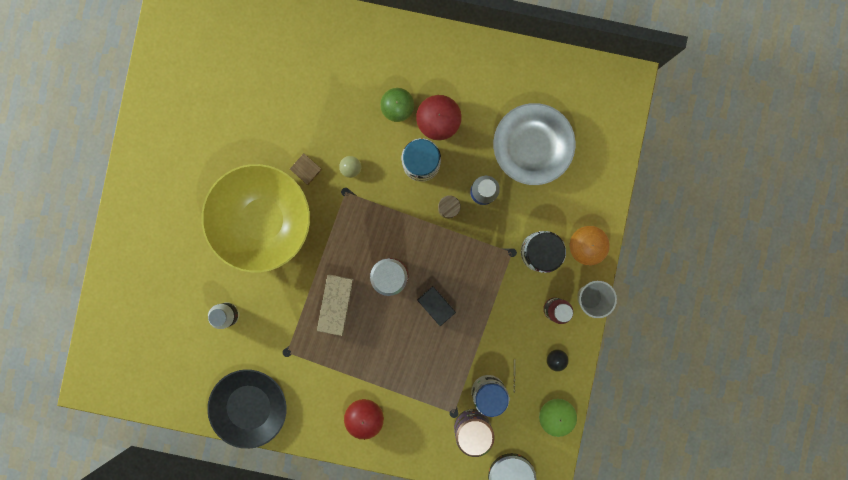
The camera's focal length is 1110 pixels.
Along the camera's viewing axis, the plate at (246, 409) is 2.01 metres out.
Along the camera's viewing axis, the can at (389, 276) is 1.57 metres out.
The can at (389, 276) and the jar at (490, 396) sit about 0.42 metres from each other.
